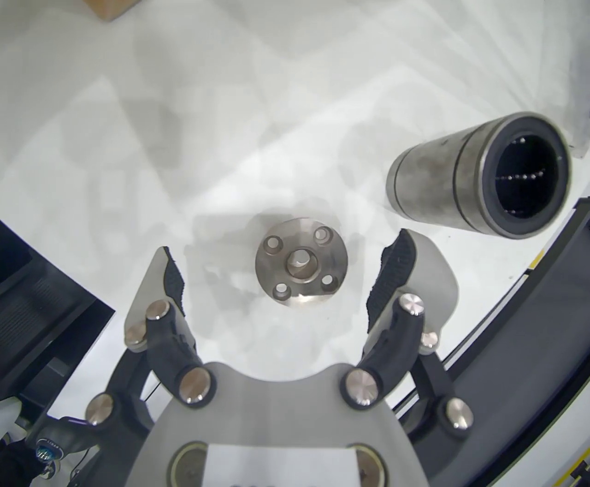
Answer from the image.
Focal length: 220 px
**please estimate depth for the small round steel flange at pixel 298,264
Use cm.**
12.0

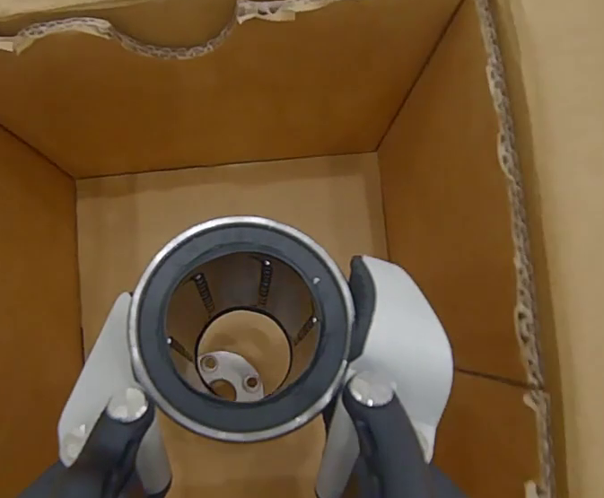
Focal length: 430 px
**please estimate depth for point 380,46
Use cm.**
20.0

